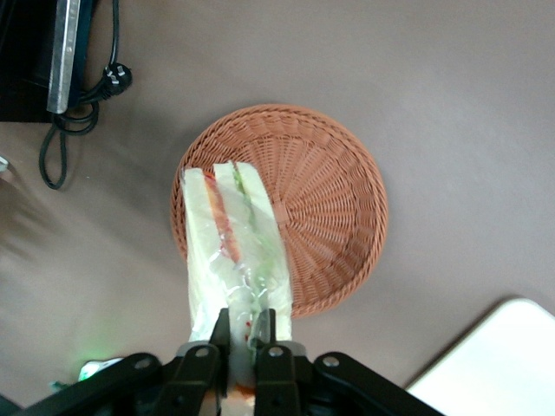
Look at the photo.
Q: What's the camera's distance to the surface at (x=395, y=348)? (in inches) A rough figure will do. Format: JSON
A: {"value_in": 21}
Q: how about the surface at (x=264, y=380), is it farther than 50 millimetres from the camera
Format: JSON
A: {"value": true}
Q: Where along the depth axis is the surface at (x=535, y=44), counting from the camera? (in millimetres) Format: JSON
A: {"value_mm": 410}
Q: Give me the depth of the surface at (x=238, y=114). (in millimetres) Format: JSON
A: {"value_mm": 423}
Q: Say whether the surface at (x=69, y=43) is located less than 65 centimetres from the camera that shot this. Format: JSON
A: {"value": true}
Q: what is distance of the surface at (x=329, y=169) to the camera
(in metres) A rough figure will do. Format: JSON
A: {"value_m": 0.47}
